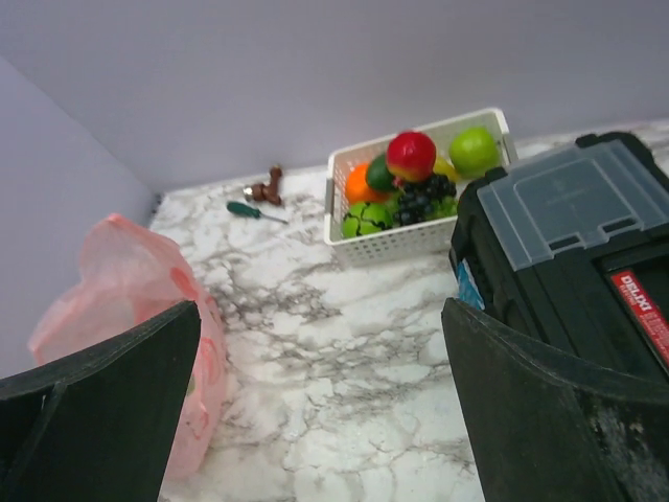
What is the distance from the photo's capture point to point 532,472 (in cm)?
7.9

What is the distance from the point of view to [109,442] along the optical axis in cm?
8.9

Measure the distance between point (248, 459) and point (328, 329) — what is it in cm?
21.5

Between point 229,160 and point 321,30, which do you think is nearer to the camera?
point 321,30

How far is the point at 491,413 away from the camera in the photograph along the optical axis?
102mm

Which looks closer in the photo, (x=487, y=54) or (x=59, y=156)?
(x=487, y=54)

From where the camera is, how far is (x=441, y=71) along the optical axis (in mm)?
643

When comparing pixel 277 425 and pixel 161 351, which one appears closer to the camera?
pixel 161 351

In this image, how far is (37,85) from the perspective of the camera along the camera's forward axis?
82.8cm

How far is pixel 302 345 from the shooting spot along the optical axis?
64.4 cm

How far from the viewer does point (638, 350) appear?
0.957 ft

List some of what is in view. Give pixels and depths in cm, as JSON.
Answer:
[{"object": "green-handled screwdriver", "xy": [245, 209], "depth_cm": 85.4}]

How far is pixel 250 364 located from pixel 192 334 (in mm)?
549

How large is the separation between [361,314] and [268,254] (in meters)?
0.241

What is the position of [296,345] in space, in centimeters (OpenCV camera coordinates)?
(-6.5, 14.6, 64.8)

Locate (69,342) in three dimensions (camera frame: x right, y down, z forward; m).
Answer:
(-0.355, 0.118, 0.539)

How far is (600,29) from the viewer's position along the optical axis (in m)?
0.546

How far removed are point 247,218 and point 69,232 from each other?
38.4 cm
